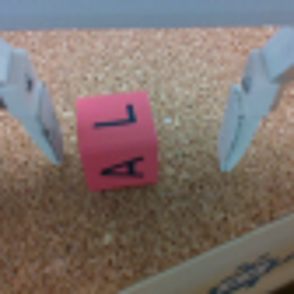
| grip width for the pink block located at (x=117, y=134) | 34 millimeters |
